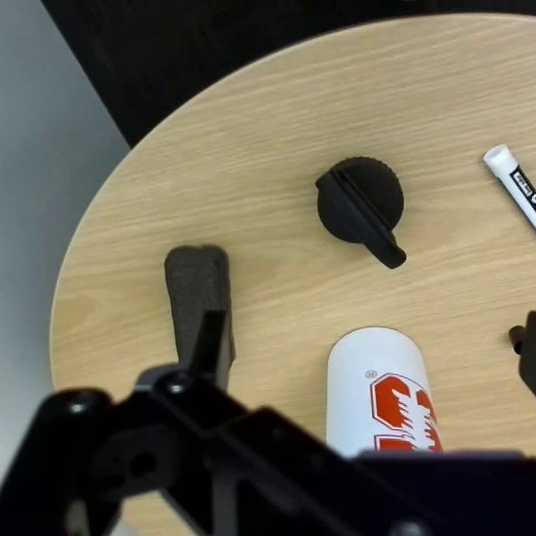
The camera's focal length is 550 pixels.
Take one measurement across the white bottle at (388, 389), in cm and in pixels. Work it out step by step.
Physical span ≈ 8.8 cm
Edges: (328, 393), (429, 387)
Span in pixels = √((429 - 328)² + (393 - 387)²) = 101 px
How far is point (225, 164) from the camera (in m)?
0.449
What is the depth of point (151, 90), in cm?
114.6
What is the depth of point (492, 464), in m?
0.095
